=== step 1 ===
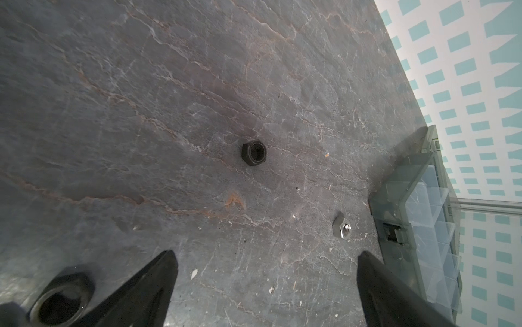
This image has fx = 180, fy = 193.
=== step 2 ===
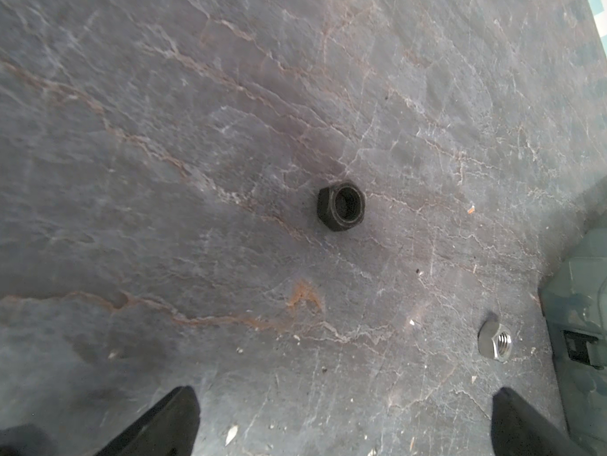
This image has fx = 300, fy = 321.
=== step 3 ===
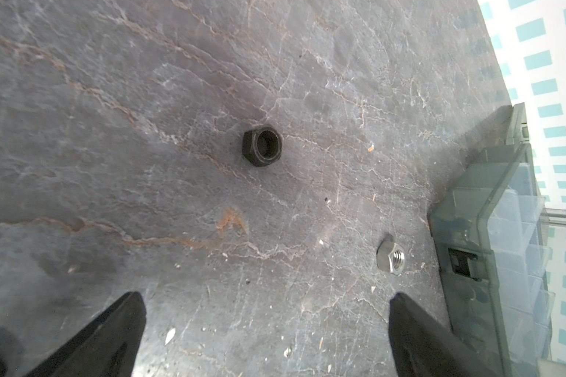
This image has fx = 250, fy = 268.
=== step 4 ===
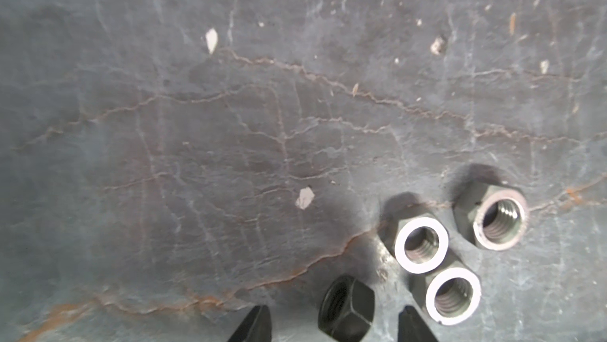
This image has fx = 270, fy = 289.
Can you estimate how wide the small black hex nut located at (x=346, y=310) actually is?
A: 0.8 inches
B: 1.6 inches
A
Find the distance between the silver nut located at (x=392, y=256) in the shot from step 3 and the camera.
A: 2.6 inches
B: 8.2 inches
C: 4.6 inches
B
